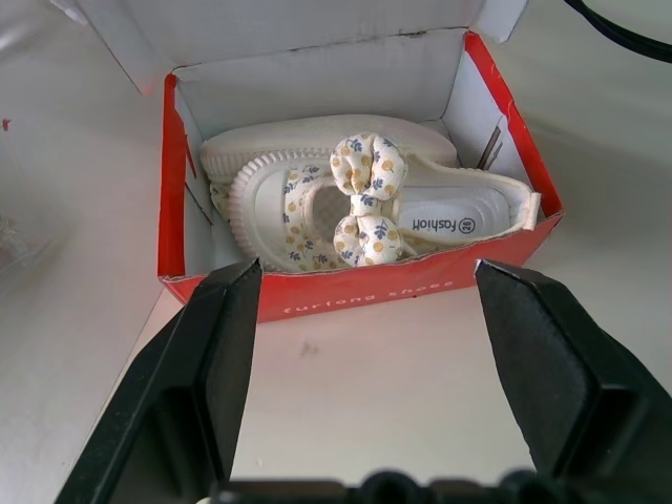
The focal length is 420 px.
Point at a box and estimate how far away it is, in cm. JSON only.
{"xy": [244, 63], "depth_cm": 24.5}
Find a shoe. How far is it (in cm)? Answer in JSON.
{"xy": [374, 204], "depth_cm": 19.4}
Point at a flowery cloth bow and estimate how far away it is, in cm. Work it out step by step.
Location: (370, 168)
Opposite edges: (366, 133), (373, 264)
Apparent span = sqrt((373 - 366)^2 + (264 - 133)^2) = 131 px
Actual span ≈ 6.1 cm
Depth = focal length * actual span / apparent span = 420 * 6.1 / 131 = 19.6 cm
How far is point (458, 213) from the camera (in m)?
0.209
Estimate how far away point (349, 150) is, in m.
0.191
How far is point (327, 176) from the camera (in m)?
0.229
